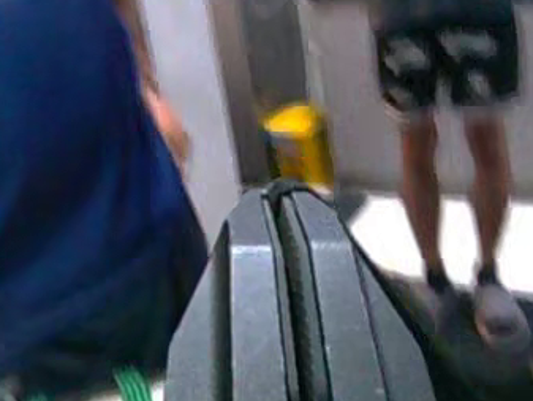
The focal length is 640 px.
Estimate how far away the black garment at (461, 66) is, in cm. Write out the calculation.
Actual size ≈ 24.4 cm
Opposite edges: (378, 75), (518, 60)
Apparent size = √((518 − 378)² + (75 − 60)²) = 141 px
Distance = focal length × actual size ÷ apparent size = 640 × 24.4 ÷ 141 = 110.8 cm
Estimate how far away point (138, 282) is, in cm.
50.9
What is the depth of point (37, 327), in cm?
45.8
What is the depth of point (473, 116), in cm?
119.9
